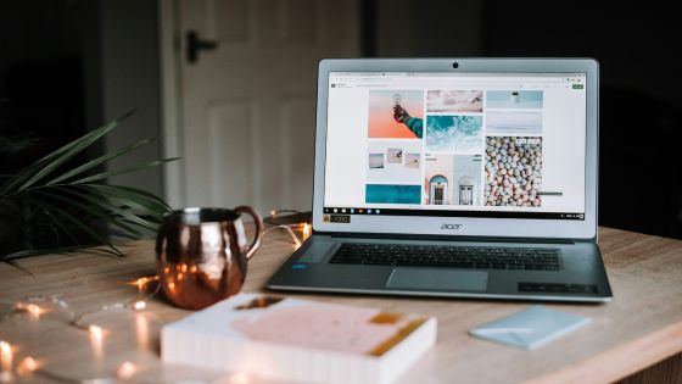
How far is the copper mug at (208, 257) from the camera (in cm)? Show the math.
Endpoints: (155, 246), (258, 246)
Real size ≈ 12.1 cm
Size in pixels = 258 - 155 = 103 px
Focal length ≈ 950 px
Distance from the camera = focal length · real size / size in pixels = 950 · 12.1 / 103 = 111.6 cm
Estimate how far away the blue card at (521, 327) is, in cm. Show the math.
Endpoints: (469, 332), (589, 318)
Real size ≈ 13.4 cm
Size in pixels = √((589 - 469)² + (332 - 318)²) = 121 px
Distance from the camera = focal length · real size / size in pixels = 950 · 13.4 / 121 = 105.2 cm
